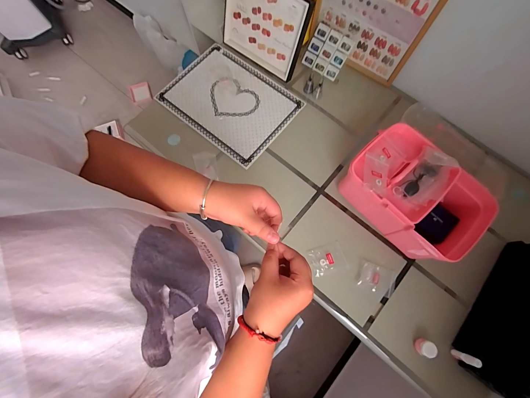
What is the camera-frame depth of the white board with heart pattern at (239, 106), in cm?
78.6
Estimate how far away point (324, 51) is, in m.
0.771
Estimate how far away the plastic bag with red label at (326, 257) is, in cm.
64.9
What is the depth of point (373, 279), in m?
0.631
